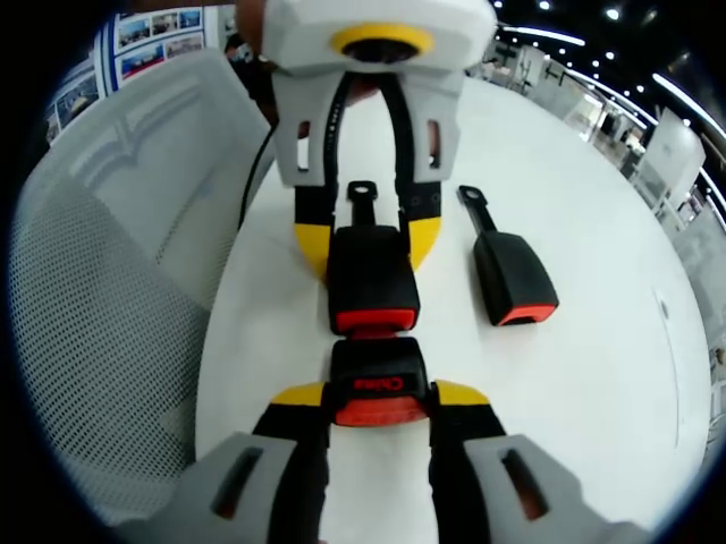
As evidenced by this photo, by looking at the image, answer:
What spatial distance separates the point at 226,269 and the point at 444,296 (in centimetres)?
16.9

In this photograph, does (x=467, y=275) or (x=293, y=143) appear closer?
(x=293, y=143)

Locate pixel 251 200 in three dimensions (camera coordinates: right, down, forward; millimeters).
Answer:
(-126, -83, 224)

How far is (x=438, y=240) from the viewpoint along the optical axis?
19.1cm

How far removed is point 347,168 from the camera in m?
0.25

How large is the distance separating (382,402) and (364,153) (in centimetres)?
26.9

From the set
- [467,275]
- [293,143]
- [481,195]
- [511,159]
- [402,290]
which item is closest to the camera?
[293,143]

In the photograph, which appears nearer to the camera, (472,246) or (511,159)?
(472,246)

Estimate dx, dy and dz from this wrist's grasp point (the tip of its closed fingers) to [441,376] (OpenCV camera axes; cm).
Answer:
(4.0, -0.2, 0.7)

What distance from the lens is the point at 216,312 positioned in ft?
0.49

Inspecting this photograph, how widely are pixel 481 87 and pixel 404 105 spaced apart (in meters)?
1.12

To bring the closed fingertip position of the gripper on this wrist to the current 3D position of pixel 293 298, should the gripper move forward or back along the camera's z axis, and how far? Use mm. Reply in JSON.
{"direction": "forward", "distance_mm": 33}

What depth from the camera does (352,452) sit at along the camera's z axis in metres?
0.11

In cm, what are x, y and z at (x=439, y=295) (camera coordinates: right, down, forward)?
(4.9, 1.2, 16.4)

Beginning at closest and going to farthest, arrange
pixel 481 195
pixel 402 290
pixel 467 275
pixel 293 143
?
pixel 293 143
pixel 402 290
pixel 467 275
pixel 481 195

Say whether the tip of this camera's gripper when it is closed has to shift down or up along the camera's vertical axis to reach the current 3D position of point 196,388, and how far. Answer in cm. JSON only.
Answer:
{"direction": "down", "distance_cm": 2.3}

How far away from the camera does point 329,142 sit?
106mm

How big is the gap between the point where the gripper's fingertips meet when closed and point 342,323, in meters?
0.04

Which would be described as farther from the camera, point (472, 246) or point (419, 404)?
point (472, 246)

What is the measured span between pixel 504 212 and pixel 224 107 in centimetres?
33.0

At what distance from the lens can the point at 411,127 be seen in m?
0.10

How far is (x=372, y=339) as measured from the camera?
0.12 m

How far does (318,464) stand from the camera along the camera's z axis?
61 millimetres

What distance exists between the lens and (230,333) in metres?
0.14

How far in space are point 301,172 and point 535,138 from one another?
596 mm

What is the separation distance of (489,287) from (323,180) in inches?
4.93

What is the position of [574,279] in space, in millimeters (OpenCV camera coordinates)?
(207, 1, 178)
